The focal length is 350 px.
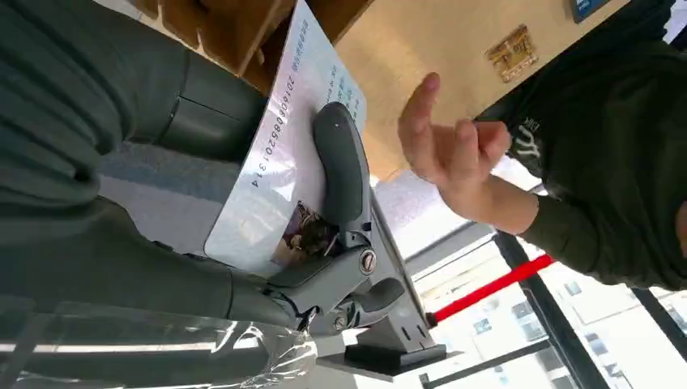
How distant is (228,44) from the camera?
0.747 ft

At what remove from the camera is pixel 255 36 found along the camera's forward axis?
208mm

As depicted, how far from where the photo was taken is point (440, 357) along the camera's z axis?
1.07 m

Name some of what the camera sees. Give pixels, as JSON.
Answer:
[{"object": "card", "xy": [283, 153]}]
